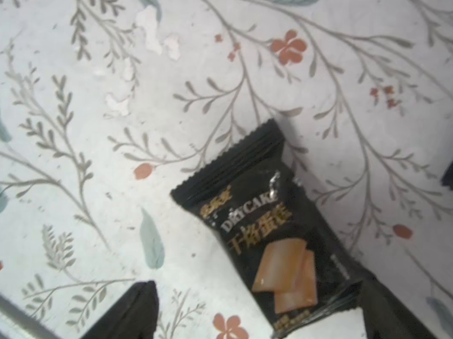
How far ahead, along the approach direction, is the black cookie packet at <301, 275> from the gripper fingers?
18 mm from the fingertips.

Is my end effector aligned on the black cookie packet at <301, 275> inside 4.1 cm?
yes

